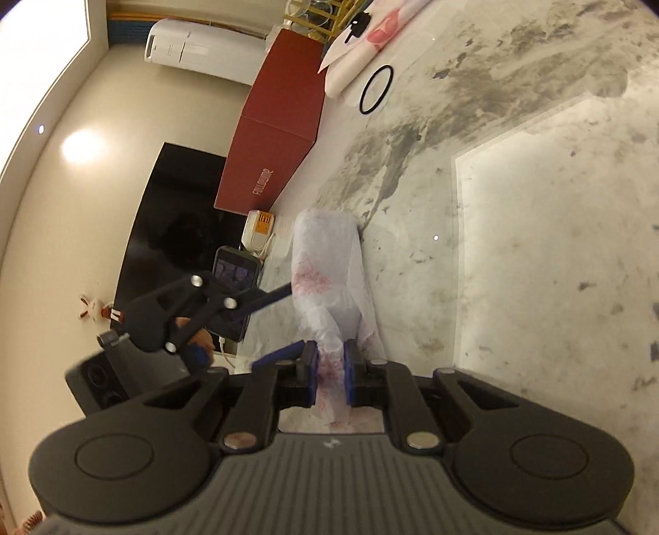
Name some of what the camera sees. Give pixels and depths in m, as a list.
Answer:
- marble table (535, 247): 0.083 m

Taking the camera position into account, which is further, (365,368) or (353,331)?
(353,331)

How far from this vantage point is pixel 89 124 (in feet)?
4.757

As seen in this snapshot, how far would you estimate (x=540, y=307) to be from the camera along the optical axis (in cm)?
7.8

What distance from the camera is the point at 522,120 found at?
0.090 meters

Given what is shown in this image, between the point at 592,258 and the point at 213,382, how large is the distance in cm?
11.3

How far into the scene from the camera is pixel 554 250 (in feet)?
0.250

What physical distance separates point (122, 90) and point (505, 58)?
2579 mm

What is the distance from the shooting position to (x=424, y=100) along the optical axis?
15.5cm

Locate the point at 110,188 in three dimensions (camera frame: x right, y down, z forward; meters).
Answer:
(-1.414, -0.600, 1.512)

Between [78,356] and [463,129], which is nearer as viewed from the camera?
[463,129]

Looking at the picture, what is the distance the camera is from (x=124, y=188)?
1.554 m

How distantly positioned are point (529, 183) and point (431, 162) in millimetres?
63

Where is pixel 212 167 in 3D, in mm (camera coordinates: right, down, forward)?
(-768, -736, 1760)

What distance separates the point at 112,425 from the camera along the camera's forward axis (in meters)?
0.050

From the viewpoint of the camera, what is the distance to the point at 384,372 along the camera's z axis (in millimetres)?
93

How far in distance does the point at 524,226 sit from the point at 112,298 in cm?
195.4

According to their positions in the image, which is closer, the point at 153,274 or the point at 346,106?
the point at 346,106
